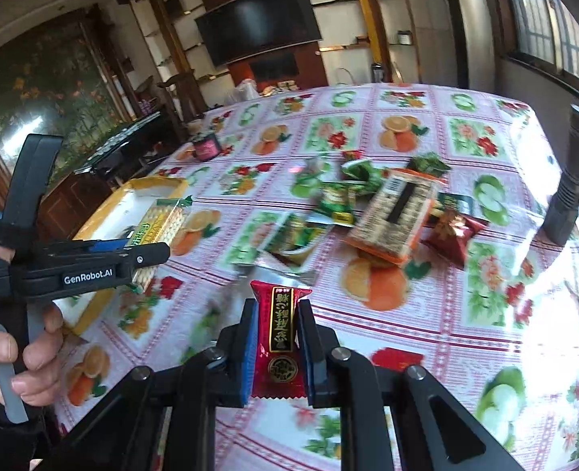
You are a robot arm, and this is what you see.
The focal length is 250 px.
camera range to the small red sachet seen at (280,336) - 0.105 m
lens-to-point at (465,271) distance - 0.181 m
Euclidean the point at (461,328)–the small red sachet seen at (280,336) - 0.148 m
the point at (274,71) or the point at (401,71) in front - The point at (401,71)
the point at (372,126) distance from lens - 0.363 m
the point at (401,71) to the point at (274,71) straight line - 1.236 m
nearest pick (the point at (210,51), the point at (461,328)) - The point at (461,328)
